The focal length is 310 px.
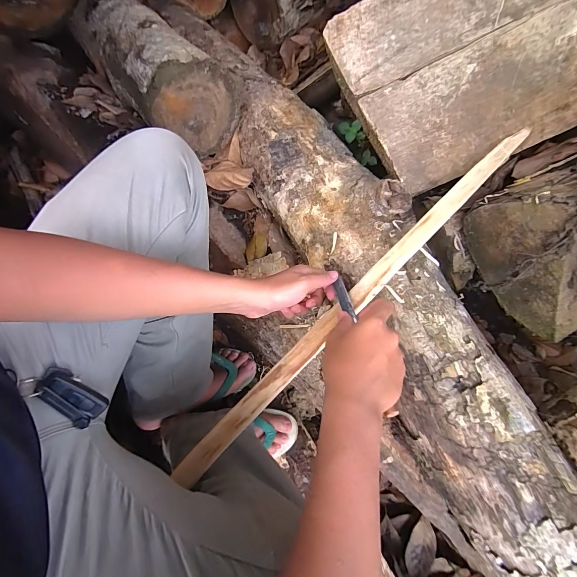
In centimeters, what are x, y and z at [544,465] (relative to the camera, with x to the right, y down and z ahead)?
(31.7, 21.9, 38.5)

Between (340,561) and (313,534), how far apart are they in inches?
0.94

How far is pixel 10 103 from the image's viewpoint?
0.775 m

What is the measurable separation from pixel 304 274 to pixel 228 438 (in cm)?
24.2

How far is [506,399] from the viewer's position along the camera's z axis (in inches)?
16.27

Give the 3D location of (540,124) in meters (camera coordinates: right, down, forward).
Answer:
(0.387, -0.252, 0.479)

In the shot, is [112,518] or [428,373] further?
[428,373]

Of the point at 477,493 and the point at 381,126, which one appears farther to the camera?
the point at 381,126

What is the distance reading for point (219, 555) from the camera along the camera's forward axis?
0.904 feet

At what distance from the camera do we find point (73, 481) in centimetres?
32.2

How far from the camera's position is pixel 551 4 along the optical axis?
0.435 metres

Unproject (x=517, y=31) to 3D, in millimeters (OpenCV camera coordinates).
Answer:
(329, -370, 447)

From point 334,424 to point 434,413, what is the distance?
222 mm

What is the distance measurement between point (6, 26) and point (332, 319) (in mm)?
1189

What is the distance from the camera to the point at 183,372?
53.8cm

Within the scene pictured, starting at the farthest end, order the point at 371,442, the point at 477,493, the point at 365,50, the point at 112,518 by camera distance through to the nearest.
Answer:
the point at 365,50, the point at 477,493, the point at 112,518, the point at 371,442

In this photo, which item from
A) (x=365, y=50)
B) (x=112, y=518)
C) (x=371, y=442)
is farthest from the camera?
(x=365, y=50)

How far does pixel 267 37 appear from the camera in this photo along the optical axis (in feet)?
3.299

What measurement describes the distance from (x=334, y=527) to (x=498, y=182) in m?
0.652

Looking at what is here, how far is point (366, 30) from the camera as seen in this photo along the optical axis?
1.505ft

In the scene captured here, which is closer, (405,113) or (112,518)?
(112,518)

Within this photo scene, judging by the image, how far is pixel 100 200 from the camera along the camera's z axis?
1.305ft

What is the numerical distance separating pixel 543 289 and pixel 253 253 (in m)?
0.525
